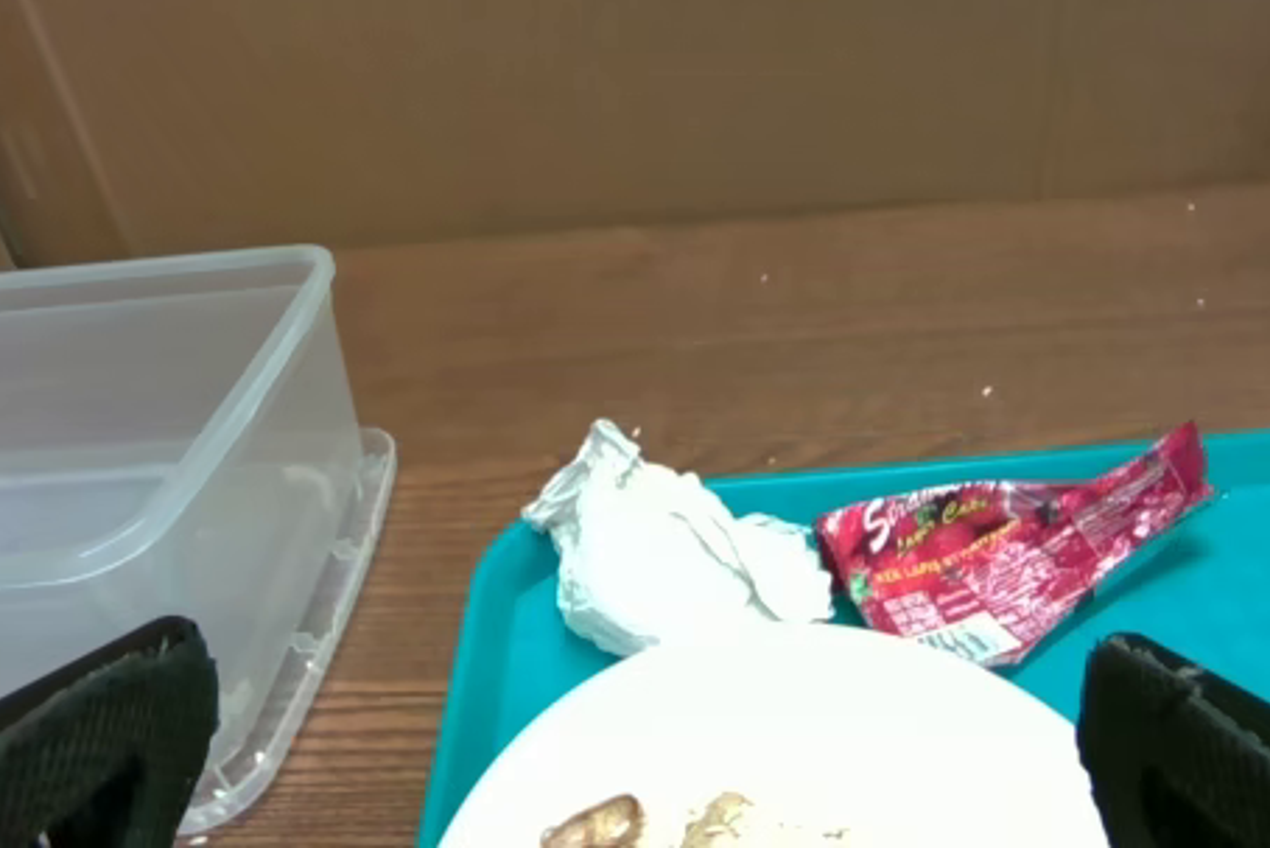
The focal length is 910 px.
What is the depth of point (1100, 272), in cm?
50.1
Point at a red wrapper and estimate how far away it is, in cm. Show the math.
Pixel: (969, 563)
Edge pixels: (854, 602), (1172, 525)
Size in pixels = sqrt((1172 - 854)**2 + (602 - 525)**2) = 327 px
Real size ~ 11.0 cm
Depth = focal length * real size / size in pixels = 910 * 11.0 / 327 = 30.6 cm
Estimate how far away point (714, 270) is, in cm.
54.9
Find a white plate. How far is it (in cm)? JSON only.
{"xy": [846, 723], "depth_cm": 25.5}
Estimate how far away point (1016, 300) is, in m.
0.483
